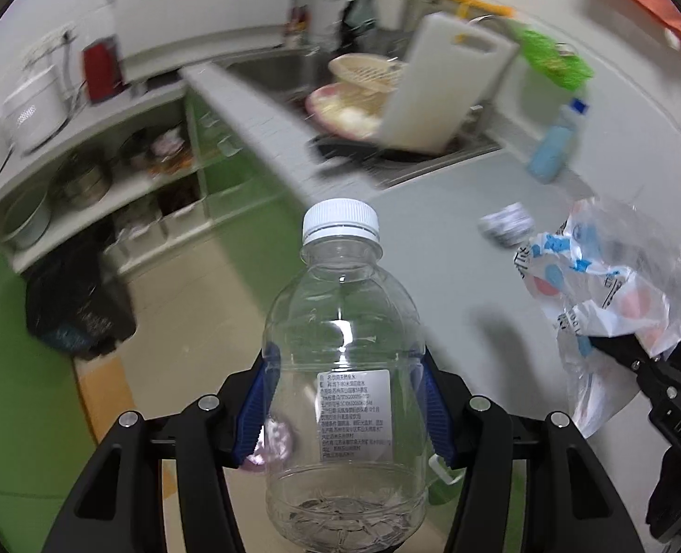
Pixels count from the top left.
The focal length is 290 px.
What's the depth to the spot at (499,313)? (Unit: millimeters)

Depth: 279 mm.

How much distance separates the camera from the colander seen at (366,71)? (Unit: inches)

I'd estimate 20.4 in.

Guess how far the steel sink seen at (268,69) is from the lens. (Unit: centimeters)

Somewhere near 74.1 cm.

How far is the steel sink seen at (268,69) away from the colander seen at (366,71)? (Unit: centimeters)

About 43.4 cm apart.

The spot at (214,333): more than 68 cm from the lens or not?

Yes

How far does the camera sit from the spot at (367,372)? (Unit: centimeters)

8.2 cm.

